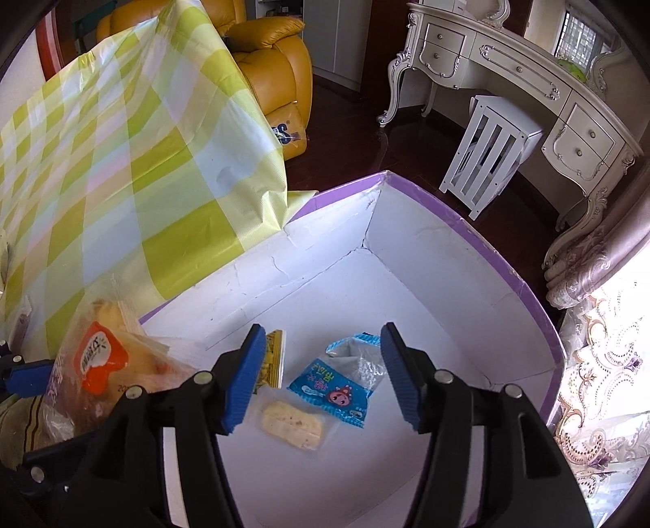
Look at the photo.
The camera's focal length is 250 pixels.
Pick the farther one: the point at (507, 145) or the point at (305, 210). The point at (507, 145)
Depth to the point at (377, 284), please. Around 27.6 cm
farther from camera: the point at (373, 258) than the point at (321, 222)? Yes
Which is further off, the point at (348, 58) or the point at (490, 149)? The point at (348, 58)
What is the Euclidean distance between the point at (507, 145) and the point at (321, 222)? Around 89.1 cm
